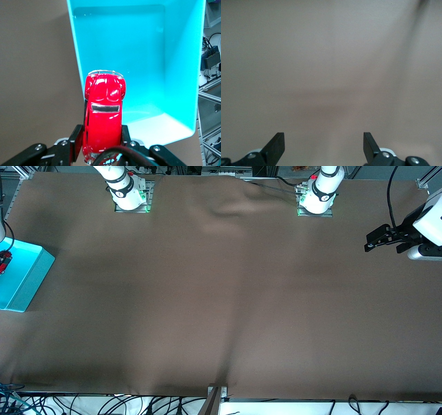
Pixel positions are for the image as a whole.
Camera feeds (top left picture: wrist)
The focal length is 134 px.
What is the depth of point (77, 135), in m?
0.132
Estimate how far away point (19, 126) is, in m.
0.276
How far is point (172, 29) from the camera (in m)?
0.318
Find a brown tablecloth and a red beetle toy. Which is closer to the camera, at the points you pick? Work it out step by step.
Brown tablecloth: pixel (35, 69), depth ≈ 26.2 cm
Red beetle toy: pixel (104, 114), depth ≈ 13.1 cm
Depths: 13.1 < 26.2
Answer: red beetle toy
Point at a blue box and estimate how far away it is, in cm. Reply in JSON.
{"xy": [179, 69], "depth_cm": 32.1}
